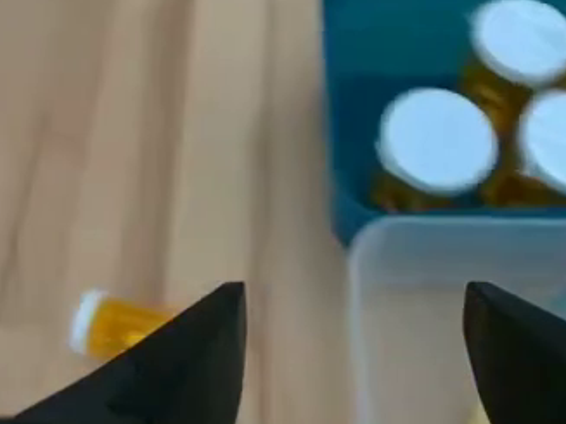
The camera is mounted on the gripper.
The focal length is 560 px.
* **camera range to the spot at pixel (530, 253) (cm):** 24.0
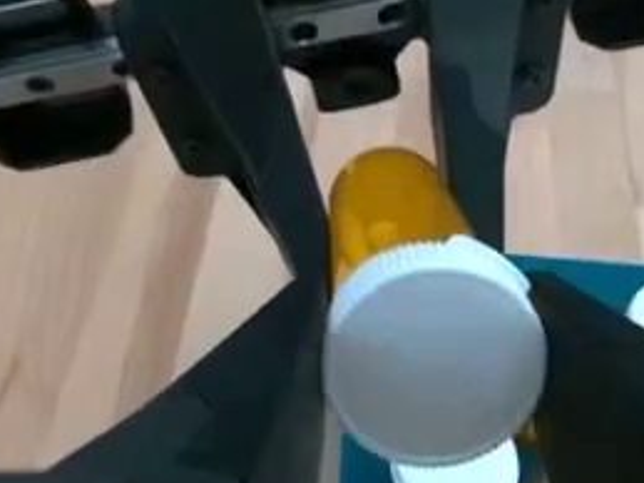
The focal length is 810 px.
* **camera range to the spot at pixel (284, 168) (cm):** 14.9
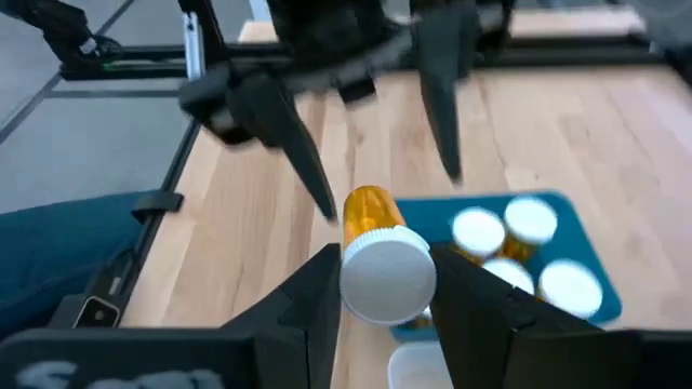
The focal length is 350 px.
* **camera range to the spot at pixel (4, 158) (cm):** 170.5
